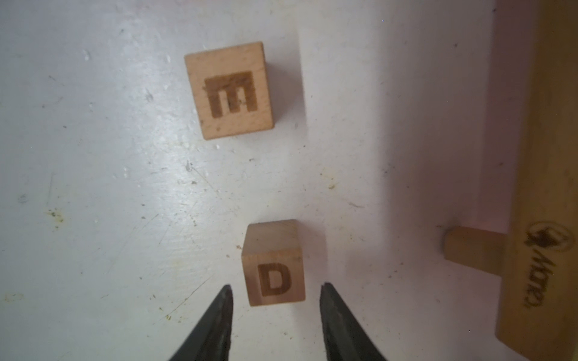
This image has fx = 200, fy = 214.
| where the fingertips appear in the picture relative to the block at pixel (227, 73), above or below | below |
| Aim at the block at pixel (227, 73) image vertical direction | up |
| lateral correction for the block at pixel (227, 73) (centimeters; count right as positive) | -2 |
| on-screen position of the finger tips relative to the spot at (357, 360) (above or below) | above |
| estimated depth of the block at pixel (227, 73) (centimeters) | 8 |
